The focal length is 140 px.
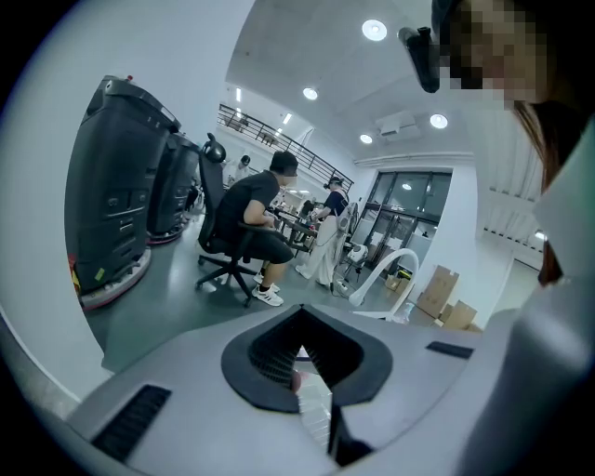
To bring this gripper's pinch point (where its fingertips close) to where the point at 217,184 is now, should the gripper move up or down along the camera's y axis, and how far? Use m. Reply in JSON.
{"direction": "up", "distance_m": 0.414}

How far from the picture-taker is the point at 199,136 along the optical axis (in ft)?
6.608

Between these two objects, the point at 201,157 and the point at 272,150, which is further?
the point at 272,150

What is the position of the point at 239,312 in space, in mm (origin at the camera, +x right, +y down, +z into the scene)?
(-430, 550, 893)

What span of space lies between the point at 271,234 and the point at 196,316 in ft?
2.330

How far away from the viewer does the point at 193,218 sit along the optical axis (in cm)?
210.6

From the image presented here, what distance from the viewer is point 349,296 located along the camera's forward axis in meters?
2.016

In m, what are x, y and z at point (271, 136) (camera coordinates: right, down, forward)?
(-1.157, -4.086, 4.981)

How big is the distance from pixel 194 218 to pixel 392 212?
20.031 feet

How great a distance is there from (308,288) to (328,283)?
0.370 metres

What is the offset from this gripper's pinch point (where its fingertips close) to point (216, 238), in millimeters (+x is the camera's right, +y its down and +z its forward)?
(-586, -38, 786)

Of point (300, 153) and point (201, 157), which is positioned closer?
point (201, 157)

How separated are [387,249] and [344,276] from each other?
296.5cm

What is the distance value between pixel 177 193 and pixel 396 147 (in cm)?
686.9

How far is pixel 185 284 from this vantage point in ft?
2.782

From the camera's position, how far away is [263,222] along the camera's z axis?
889 millimetres

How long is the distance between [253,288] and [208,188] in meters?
0.907

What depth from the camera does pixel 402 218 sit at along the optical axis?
4.485 meters

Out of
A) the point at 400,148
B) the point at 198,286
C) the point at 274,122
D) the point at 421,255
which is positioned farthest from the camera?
the point at 274,122

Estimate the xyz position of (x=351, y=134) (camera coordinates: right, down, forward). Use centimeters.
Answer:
(226.5, -441.5, 510.6)

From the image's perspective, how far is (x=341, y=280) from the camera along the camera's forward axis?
99.50 inches

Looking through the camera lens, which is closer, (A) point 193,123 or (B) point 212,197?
(B) point 212,197

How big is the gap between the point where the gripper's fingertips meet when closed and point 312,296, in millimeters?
1634

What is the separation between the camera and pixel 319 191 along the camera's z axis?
611.5 cm

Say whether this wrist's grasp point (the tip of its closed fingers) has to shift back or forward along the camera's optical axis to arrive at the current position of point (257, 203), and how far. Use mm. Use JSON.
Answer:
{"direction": "forward", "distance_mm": 716}

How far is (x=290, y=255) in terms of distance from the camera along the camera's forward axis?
40.27 inches

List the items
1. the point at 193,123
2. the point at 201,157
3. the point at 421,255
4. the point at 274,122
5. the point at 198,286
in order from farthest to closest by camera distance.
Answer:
1. the point at 274,122
2. the point at 421,255
3. the point at 193,123
4. the point at 198,286
5. the point at 201,157
